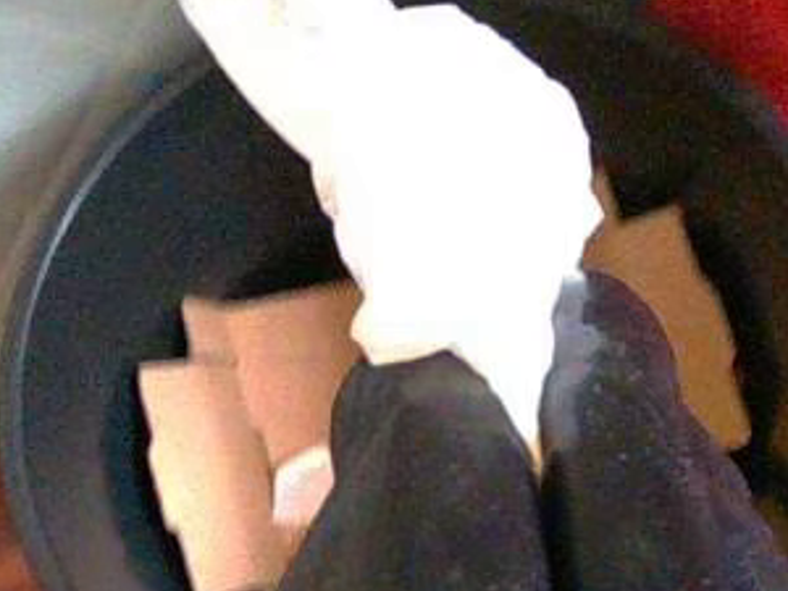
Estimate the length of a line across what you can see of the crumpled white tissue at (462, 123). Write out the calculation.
Actual span ~ 2.3 cm
Edge pixels: (318, 199), (549, 79)
Span in the image = sqrt((549 - 318)**2 + (199 - 79)**2) = 260 px
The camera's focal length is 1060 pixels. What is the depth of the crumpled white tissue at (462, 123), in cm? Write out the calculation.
Depth = focal length * actual span / span in the image = 1060 * 2.3 / 260 = 9.4 cm
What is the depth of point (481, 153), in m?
0.086
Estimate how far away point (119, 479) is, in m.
0.427
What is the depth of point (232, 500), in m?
0.455
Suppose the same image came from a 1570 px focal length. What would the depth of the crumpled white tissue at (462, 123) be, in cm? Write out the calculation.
Depth = focal length * actual span / span in the image = 1570 * 2.3 / 260 = 13.9 cm
